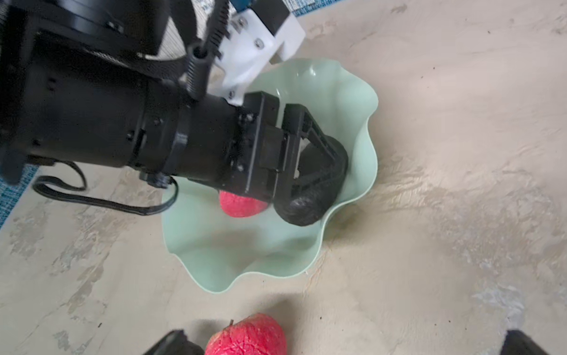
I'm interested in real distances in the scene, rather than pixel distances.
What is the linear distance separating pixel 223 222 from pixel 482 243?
0.807 feet

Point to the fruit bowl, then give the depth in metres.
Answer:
(241, 254), 0.308 metres

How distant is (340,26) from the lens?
44.7 cm

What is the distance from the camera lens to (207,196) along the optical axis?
359mm

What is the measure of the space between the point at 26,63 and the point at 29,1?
26mm

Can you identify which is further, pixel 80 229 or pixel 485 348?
pixel 80 229

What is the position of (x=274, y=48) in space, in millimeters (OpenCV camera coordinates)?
(-5, -93, 247)

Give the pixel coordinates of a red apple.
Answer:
(238, 206)

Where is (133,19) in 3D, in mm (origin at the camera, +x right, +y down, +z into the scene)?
(-72, -74, 175)

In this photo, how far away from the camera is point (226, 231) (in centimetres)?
34.2

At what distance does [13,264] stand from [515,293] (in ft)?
2.245

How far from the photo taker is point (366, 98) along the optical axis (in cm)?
27.2

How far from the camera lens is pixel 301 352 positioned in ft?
0.858

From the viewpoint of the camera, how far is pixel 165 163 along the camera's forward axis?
21.0 centimetres

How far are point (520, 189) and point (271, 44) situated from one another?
221 mm

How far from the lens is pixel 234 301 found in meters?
0.321

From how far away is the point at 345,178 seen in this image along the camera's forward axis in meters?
0.290

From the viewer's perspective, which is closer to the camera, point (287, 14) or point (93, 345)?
point (287, 14)

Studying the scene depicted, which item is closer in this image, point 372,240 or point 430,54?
point 372,240
